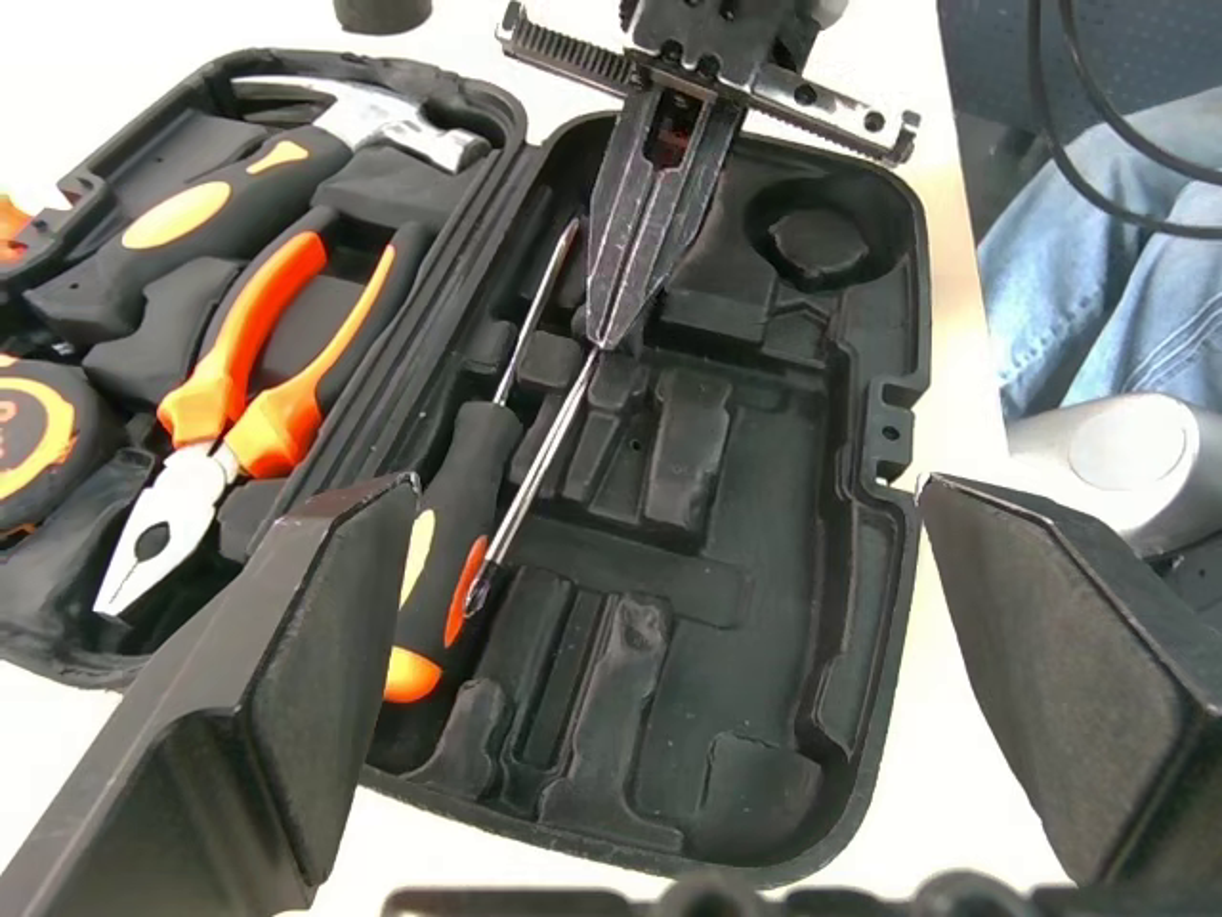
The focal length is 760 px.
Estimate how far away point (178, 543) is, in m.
0.191
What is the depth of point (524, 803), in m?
0.164
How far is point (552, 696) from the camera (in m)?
0.185
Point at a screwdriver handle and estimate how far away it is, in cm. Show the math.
Position in the image: (222, 218)
Edges: (56, 324), (343, 142)
Size in the image = √((343 - 56)² + (324 - 142)²) = 340 px
Real size ≈ 11.4 cm
Distance from the camera = focal length · real size / size in the image = 760 · 11.4 / 340 = 25.5 cm
